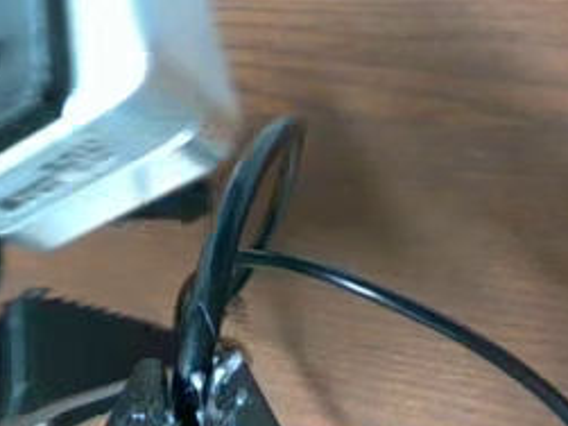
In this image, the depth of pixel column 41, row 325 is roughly 13.2 cm.
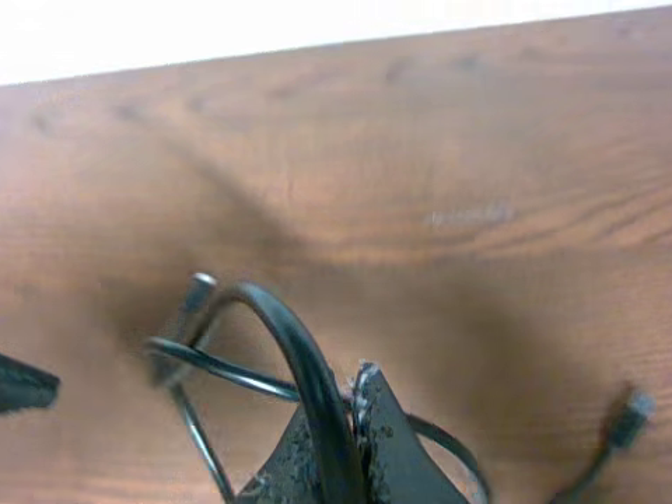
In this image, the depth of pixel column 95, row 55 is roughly 60.0 cm.
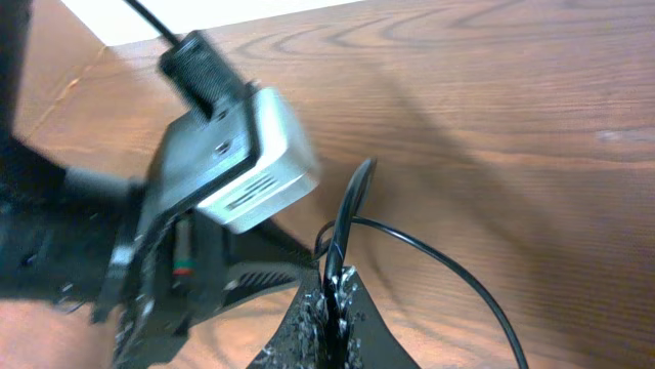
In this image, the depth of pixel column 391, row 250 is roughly 33.3 cm.
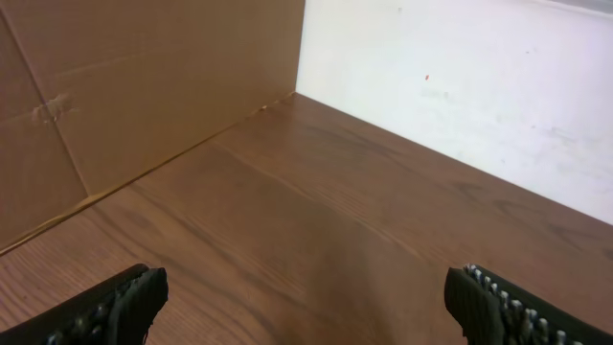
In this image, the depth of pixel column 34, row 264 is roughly 43.4 cm.
